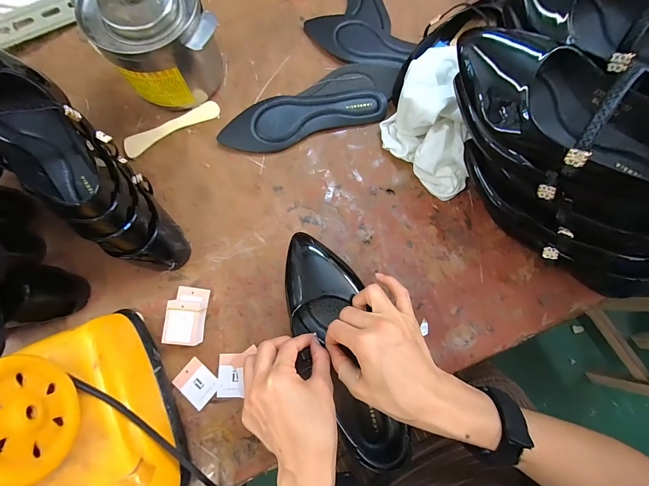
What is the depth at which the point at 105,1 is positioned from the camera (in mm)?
341

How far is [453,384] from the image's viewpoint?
274 millimetres

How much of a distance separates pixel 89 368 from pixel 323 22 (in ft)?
1.790

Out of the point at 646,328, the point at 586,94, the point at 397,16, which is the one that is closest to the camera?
the point at 586,94

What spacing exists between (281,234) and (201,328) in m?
0.152

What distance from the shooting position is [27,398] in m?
0.231

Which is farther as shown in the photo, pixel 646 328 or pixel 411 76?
pixel 646 328

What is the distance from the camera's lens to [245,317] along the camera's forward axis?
38.4cm

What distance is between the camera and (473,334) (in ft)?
1.236

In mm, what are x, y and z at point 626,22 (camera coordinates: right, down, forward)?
(270, -198, 271)

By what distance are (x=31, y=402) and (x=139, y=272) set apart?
0.179m

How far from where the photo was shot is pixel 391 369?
26.0 cm

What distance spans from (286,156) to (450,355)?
339 millimetres

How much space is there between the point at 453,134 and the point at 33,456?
0.500m

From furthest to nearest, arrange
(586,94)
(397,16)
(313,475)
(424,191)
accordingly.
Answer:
(397,16) > (424,191) > (586,94) > (313,475)

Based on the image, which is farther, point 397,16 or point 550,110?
point 397,16

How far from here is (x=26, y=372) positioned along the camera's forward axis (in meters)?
0.240

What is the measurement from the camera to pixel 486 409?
0.262 m

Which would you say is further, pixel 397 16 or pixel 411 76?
pixel 397 16

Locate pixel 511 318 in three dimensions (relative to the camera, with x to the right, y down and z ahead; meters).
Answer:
(0.234, 0.094, 0.378)

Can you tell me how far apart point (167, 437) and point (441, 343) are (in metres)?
0.325

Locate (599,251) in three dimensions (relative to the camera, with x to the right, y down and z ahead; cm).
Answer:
(30.1, 0.9, 33.1)

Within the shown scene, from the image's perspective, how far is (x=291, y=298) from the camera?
13.52 inches
